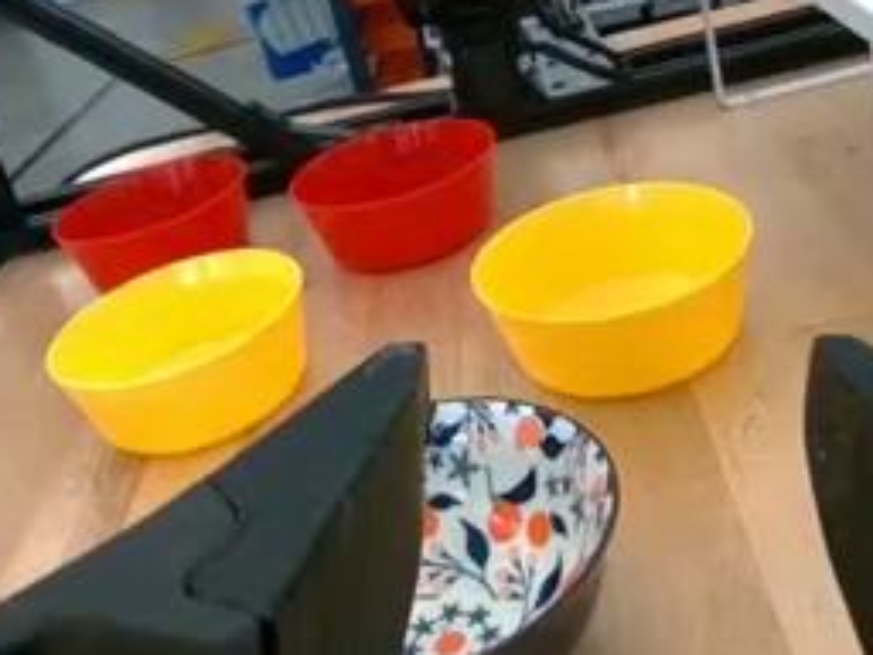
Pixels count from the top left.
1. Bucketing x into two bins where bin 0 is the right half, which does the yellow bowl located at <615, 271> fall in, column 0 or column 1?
column 0
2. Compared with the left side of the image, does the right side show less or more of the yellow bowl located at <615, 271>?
more
